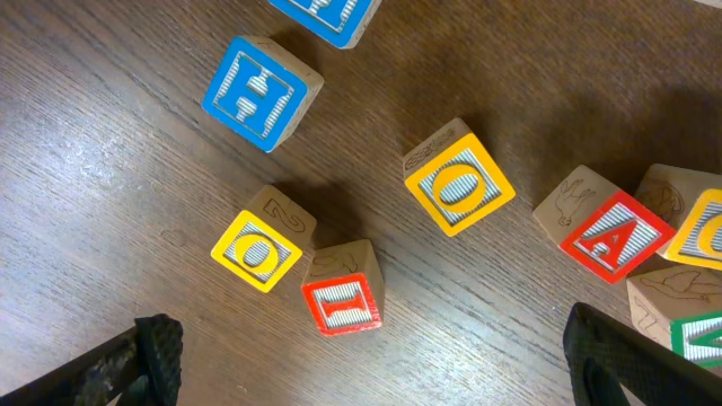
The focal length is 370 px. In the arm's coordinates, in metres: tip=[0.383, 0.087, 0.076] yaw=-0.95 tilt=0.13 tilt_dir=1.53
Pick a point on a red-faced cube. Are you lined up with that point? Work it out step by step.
Red-faced cube: at (342, 287)
Going straight down, the gripper lands at: (378, 210)
Error right in the image ~ -0.014 m
Error up in the image ~ -0.025 m
Image right, in the arm's axes = (cos(yaw), sin(yaw)) = (cos(-0.95), sin(-0.95)) = (0.582, -0.813)
Image up, in the arm's axes = (-sin(yaw), cos(yaw)) = (0.813, 0.582)
Move = error right * image right + error up * image up = -0.014 * (0.582, -0.813) + (-0.025) * (0.813, 0.582) = (-0.028, -0.003) m
Target = tip + move = (0.383, 0.087) + (-0.028, -0.003) = (0.355, 0.084) m
Distance to move = sqrt((-0.028)**2 + (-0.003)**2) = 0.028 m
Lined up (within 0.02 m)? 0.028 >= 0.02, so no
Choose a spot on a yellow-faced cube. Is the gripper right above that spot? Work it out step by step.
Yellow-faced cube: at (457, 184)
Going straight down, the gripper lands at: (378, 210)
Error right in the image ~ 0.030 m
Error up in the image ~ 0.024 m
Image right, in the arm's axes = (cos(yaw), sin(yaw)) = (cos(-0.95), sin(-0.95)) = (0.582, -0.813)
Image up, in the arm's axes = (-sin(yaw), cos(yaw)) = (0.813, 0.582)
Move = error right * image right + error up * image up = 0.030 * (0.582, -0.813) + 0.024 * (0.813, 0.582) = (0.037, -0.010) m
Target = tip + move = (0.383, 0.087) + (0.037, -0.010) = (0.420, 0.077) m
Distance to move = sqrt(0.037**2 + (-0.010)**2) = 0.038 m
Lined up (within 0.02 m)? 0.038 >= 0.02, so no
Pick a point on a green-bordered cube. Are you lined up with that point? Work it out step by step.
Green-bordered cube: at (695, 331)
Going straight down, the gripper lands at: (378, 210)
Error right in the image ~ 0.131 m
Error up in the image ~ -0.035 m
Image right, in the arm's axes = (cos(yaw), sin(yaw)) = (cos(-0.95), sin(-0.95)) = (0.582, -0.813)
Image up, in the arm's axes = (-sin(yaw), cos(yaw)) = (0.813, 0.582)
Move = error right * image right + error up * image up = 0.131 * (0.582, -0.813) + (-0.035) * (0.813, 0.582) = (0.048, -0.127) m
Target = tip + move = (0.383, 0.087) + (0.048, -0.127) = (0.431, -0.040) m
Distance to move = sqrt(0.048**2 + (-0.127)**2) = 0.136 m
Lined up (within 0.02 m)? 0.136 >= 0.02, so no
